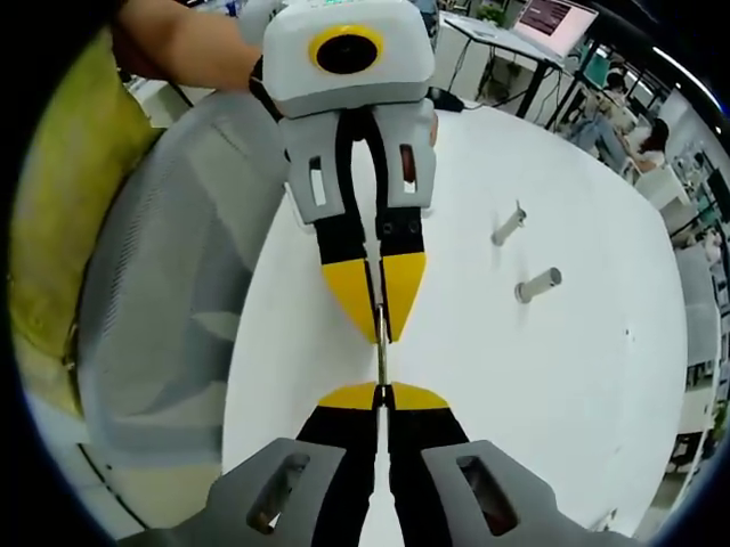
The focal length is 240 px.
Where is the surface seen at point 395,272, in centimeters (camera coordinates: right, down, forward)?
(0.9, -0.3, 11.4)

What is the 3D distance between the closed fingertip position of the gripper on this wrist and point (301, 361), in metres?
0.123

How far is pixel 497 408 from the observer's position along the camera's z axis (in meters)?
0.207

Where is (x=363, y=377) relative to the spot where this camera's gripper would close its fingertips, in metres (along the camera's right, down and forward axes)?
(-0.015, 0.033, 0.092)

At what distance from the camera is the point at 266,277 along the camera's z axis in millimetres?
249

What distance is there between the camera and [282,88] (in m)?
0.075

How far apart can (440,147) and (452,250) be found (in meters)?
0.186

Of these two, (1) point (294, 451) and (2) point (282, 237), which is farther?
(2) point (282, 237)

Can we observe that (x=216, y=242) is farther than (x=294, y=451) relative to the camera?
Yes

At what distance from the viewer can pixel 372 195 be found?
0.954ft

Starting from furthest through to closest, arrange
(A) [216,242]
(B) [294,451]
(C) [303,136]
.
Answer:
(A) [216,242] > (C) [303,136] > (B) [294,451]

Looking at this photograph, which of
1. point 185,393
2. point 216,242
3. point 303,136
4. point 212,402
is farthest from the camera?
point 216,242

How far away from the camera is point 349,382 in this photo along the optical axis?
0.216m

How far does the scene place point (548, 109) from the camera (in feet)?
3.791

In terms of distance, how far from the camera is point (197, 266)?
0.709ft

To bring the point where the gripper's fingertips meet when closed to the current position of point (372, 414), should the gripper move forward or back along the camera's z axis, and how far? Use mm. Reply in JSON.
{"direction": "back", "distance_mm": 50}

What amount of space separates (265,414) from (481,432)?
0.224 metres

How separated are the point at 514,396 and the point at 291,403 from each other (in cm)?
23.6

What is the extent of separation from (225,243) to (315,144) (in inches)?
8.89

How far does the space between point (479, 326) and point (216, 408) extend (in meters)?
0.317

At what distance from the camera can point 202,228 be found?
0.220 metres

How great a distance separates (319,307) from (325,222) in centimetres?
14.4

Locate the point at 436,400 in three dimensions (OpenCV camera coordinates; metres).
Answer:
(0.025, 0.049, 0.087)

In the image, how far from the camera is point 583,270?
0.270 meters

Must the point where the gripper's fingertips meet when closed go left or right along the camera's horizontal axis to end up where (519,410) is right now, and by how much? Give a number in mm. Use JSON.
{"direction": "right", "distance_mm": 157}

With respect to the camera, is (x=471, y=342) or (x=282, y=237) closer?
(x=471, y=342)

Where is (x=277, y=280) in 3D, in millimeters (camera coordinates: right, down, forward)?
(-105, 2, 248)
